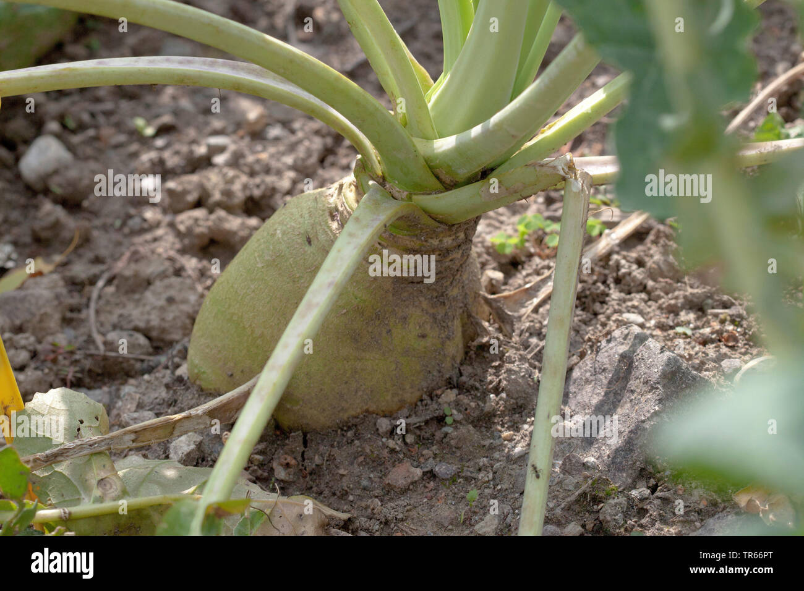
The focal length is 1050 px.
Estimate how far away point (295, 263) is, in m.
0.451
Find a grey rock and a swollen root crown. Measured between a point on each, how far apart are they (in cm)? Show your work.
Grey rock: at (626, 400), depth: about 43.2 cm
Swollen root crown: at (361, 324), depth: about 44.3 cm
Offset in the image plane: about 11.3 cm
Depth offset = 44.3 - 43.2 = 1.1 cm
Straight-line distance = sqrt(offset in the image plane^2 + depth offset^2) = sqrt(11.3^2 + 1.1^2) = 11.4 cm
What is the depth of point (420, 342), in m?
0.454
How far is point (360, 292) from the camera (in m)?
0.440
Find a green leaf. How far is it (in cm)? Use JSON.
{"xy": [66, 428], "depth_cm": 41.3}
